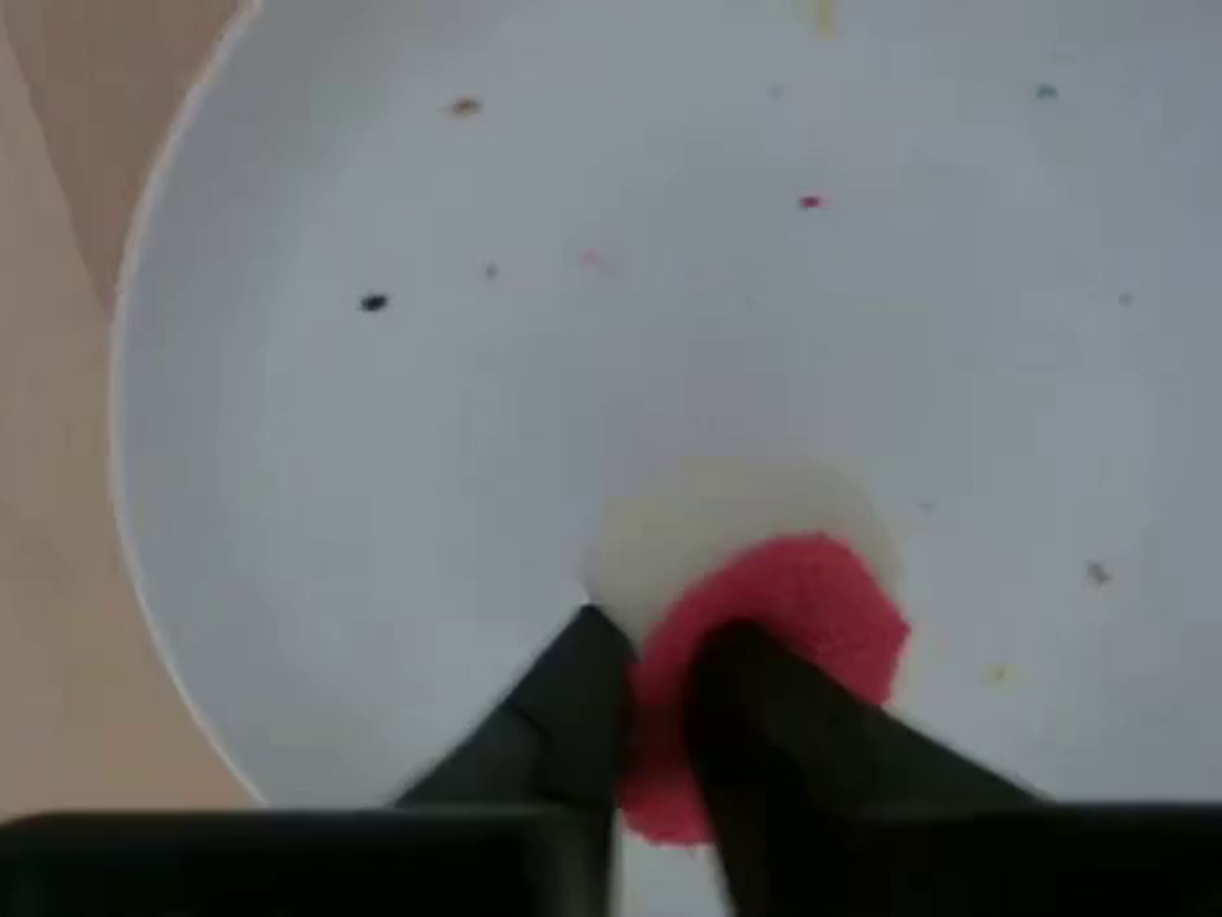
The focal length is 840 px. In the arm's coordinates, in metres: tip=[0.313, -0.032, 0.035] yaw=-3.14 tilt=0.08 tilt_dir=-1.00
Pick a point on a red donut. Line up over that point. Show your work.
Red donut: pixel (829, 599)
Where the gripper would land: (634, 525)
Gap right in the picture ~ 0.026 m
Gap up in the picture ~ -0.001 m
Picture right, in the arm's axes = (cos(yaw), sin(yaw)) = (cos(-3.14), sin(-3.14)) = (-1.000, -0.002)
Picture up, in the arm's axes = (-sin(yaw), cos(yaw)) = (0.002, -1.000)
Move = gap right * picture right + gap up * picture up = 0.026 * (-1.000, -0.002) + (-0.001) * (0.002, -1.000) = (-0.026, 0.001) m
New position = tip + move = (0.313, -0.032) + (-0.026, 0.001) = (0.287, -0.031) m
Length of the move = sqrt((-0.026)**2 + 0.001**2) = 0.026 m
Lined up to begin with (within 0.02 m)? 0.026 >= 0.02, so no
